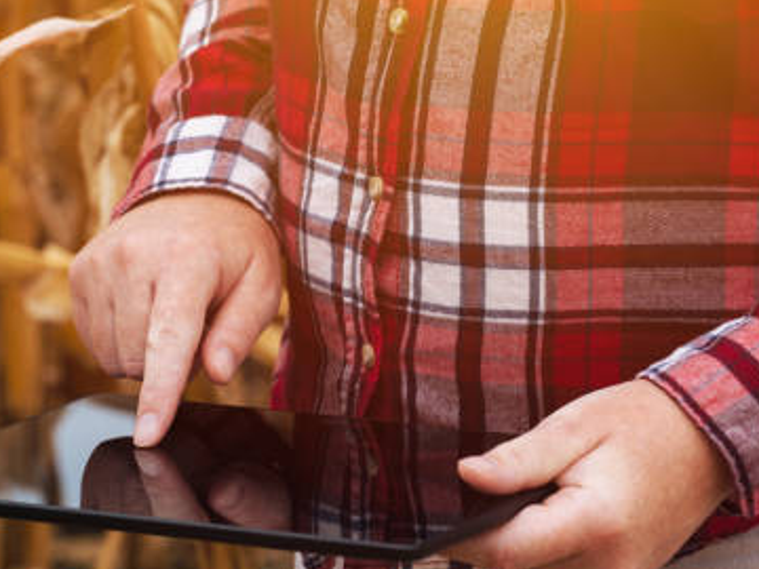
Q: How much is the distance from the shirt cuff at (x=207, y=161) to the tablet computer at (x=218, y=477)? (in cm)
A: Around 18.6 centimeters, point to point.
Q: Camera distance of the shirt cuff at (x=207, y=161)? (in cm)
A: Roughly 100.7 centimeters.
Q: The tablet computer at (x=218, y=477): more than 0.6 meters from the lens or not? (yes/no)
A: yes
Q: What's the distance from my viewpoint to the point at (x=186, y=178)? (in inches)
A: Around 39.6 inches.
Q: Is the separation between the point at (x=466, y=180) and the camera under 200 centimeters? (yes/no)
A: yes
